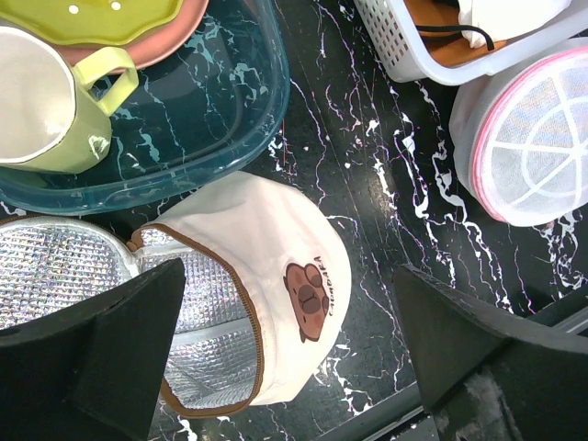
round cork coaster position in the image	not in the image
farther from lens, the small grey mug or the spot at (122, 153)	not in frame
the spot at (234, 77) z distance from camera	36 cm
